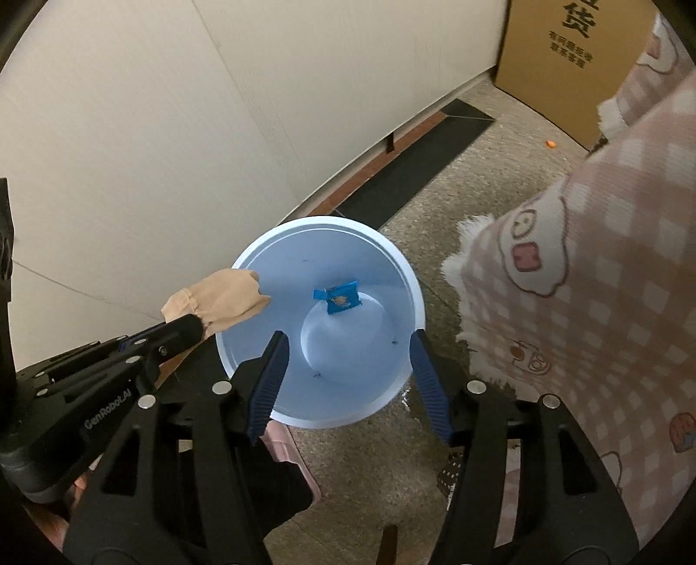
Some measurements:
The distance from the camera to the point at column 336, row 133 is 47.4 centimeters.
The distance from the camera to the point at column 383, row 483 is 41.5 centimeters.
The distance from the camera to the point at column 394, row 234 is 58.8 centimeters.
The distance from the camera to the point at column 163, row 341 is 11.1 centimeters.
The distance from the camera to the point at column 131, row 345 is 9.9 centimeters.
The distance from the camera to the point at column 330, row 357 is 49.4 centimeters.
